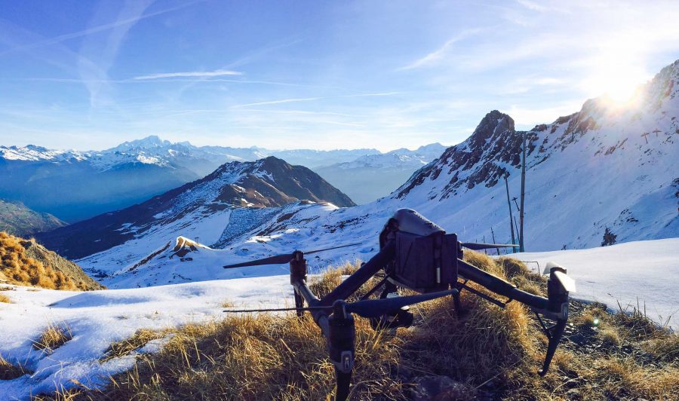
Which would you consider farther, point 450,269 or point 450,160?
point 450,160

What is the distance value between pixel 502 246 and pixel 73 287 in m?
12.6

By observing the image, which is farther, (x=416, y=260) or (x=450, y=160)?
(x=450, y=160)

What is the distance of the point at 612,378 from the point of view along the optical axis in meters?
3.22

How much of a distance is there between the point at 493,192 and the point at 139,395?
175ft

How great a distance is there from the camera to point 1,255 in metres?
9.75

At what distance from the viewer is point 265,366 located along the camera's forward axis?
9.83 feet

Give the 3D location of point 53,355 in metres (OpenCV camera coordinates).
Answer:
(-2.96, 1.60, 3.43)

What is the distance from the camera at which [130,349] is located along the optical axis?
3541 millimetres

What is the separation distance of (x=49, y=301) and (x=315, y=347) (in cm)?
597

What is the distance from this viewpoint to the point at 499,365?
3.38 m

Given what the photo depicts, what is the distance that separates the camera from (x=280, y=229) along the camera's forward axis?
77.7m

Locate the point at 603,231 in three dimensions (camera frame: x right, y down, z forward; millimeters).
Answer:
(18796, 2172, 23578)

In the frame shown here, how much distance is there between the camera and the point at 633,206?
23.2 m

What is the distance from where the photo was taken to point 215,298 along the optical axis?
612cm

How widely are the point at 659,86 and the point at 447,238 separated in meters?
54.7

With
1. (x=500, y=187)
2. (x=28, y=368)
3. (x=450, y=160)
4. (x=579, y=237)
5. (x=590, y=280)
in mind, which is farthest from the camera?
(x=450, y=160)

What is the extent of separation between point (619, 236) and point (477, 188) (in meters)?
36.0

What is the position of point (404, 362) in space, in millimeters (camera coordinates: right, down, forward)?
(649, 1636, 3338)

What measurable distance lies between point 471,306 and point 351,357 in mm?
2715

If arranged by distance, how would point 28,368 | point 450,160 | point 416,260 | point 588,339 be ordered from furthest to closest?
1. point 450,160
2. point 588,339
3. point 28,368
4. point 416,260

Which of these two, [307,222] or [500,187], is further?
[307,222]

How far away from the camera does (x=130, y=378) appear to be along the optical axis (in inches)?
119
